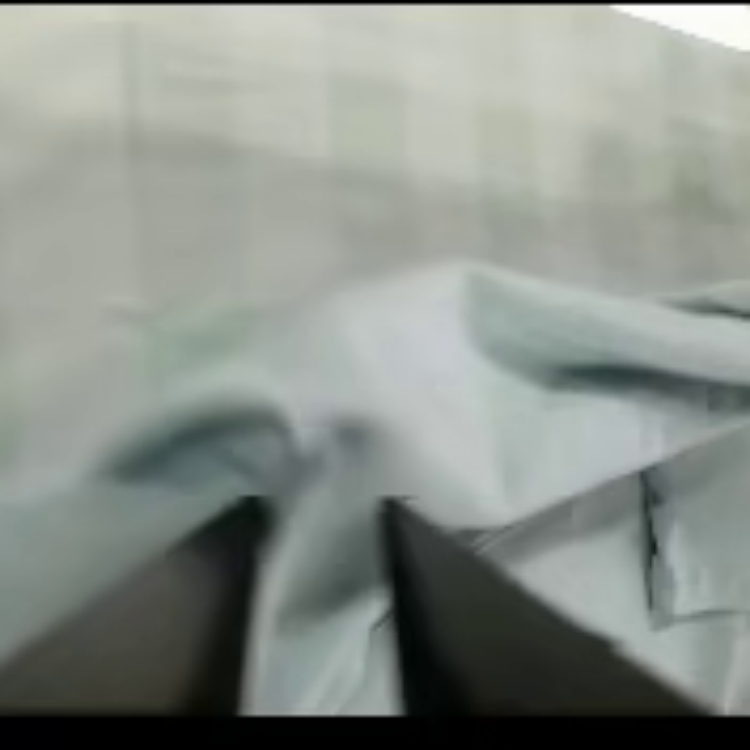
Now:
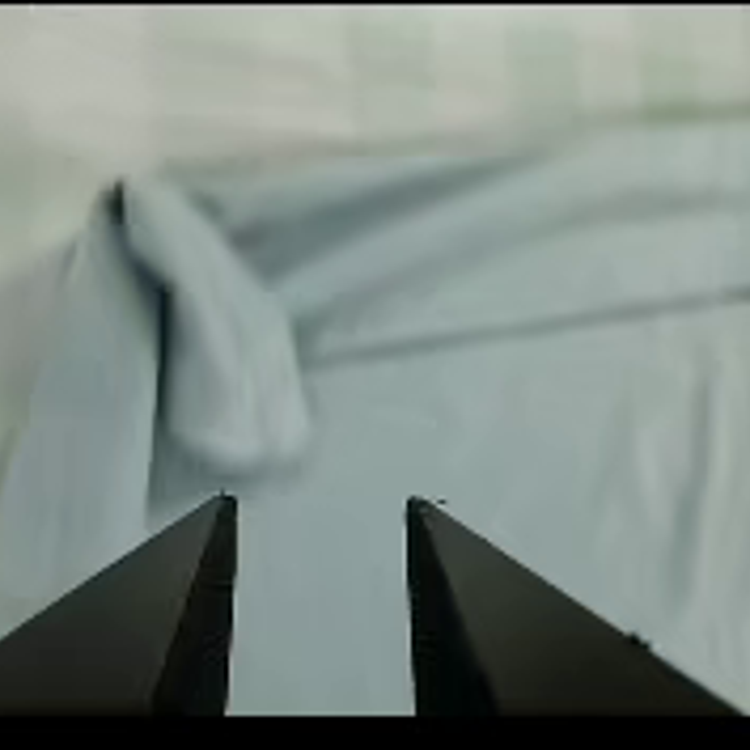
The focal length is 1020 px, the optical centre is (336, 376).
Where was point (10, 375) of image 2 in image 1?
out of view
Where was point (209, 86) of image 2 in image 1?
out of view
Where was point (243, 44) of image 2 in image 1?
out of view
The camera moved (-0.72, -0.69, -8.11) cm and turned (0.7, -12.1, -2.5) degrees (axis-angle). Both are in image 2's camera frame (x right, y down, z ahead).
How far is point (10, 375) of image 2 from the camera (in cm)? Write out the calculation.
Match in image 1: out of view, so can't triangulate
Estimated depth: about 28.4 cm
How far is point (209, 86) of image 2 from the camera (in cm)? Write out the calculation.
Match in image 1: out of view, so can't triangulate
Estimated depth: about 32.7 cm
